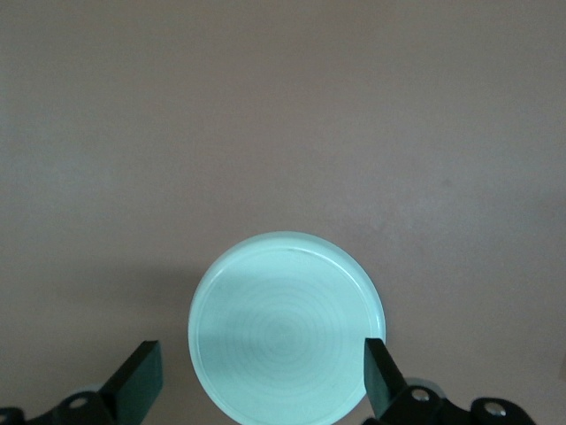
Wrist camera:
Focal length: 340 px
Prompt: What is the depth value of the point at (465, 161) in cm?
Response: 31.3 centimeters

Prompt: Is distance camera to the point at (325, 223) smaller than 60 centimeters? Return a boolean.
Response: True

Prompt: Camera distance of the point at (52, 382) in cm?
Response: 32.4 centimeters

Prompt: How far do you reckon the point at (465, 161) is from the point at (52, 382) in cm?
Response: 44.0 centimeters

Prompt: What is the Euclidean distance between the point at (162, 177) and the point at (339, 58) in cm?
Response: 20.4 centimeters

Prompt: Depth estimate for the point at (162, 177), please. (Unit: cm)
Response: 33.0 centimeters

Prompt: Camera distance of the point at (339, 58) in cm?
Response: 32.6 centimeters

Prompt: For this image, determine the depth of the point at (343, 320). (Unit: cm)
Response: 29.4 centimeters

